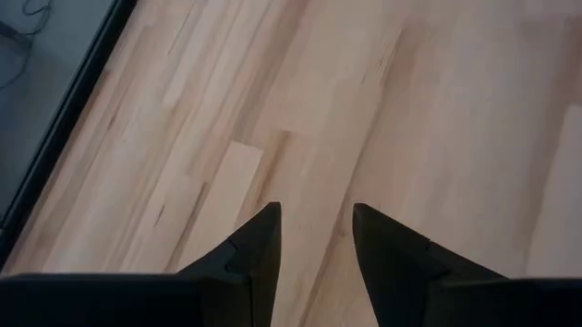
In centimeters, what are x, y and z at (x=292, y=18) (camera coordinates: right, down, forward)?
(0.2, -16.1, 33.2)

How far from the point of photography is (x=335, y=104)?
0.937 ft

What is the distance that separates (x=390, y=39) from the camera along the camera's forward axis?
287 millimetres

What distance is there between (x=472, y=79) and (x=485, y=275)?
244 mm

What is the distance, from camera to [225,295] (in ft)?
0.150

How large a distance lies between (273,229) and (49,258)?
0.390 meters

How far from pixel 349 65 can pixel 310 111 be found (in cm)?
5.9

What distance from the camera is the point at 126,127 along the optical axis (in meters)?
0.362

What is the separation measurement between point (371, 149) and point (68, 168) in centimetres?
36.6

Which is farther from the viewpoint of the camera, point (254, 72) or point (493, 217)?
point (254, 72)

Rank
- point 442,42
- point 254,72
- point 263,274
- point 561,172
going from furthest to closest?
point 254,72
point 442,42
point 561,172
point 263,274

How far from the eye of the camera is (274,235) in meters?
0.086

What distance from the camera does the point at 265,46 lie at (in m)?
0.332

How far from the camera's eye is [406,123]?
0.260 meters

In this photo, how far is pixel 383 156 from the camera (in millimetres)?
258

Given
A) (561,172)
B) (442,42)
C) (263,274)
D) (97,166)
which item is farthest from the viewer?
(97,166)

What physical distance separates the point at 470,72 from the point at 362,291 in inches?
8.10

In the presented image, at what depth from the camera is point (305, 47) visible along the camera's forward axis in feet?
1.035

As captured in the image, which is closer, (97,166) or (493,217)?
(493,217)

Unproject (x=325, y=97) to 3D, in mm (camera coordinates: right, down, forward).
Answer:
(34, -64, 291)

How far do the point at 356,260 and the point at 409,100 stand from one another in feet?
0.482

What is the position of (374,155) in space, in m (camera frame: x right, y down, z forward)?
(0.073, -0.007, 0.261)

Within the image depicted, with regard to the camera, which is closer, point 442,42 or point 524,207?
point 524,207
